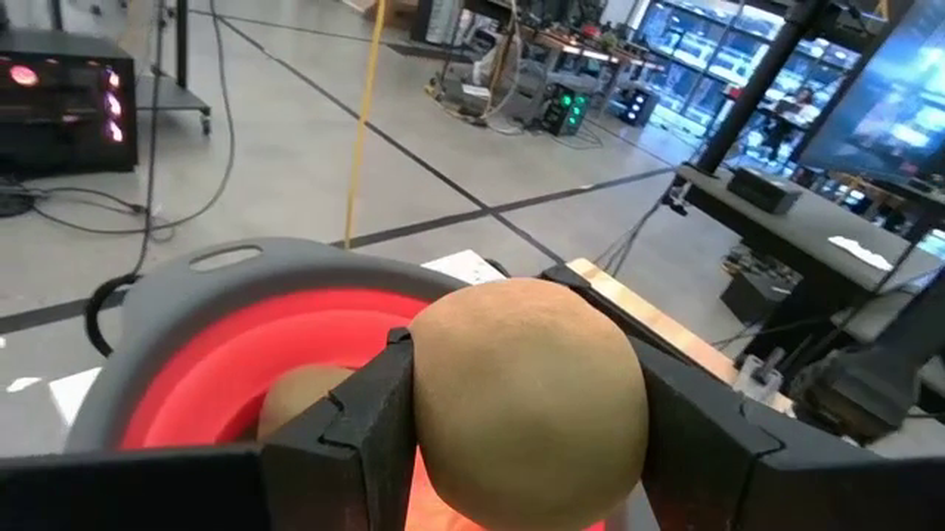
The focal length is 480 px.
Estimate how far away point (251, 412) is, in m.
0.213
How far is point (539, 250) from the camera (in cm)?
269.1
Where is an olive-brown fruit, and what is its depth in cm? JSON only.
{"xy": [527, 397], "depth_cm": 7.3}
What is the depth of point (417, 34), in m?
5.375
